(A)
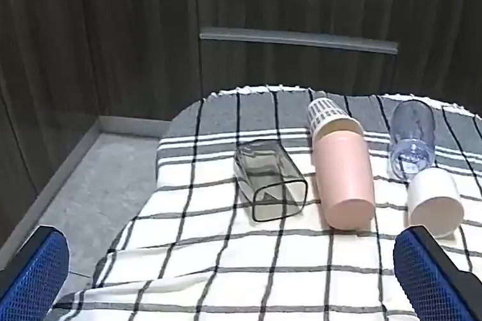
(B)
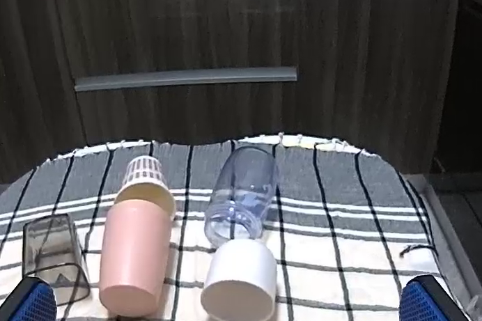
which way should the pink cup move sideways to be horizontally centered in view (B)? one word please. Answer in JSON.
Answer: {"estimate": "right"}
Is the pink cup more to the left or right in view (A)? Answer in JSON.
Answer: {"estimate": "right"}
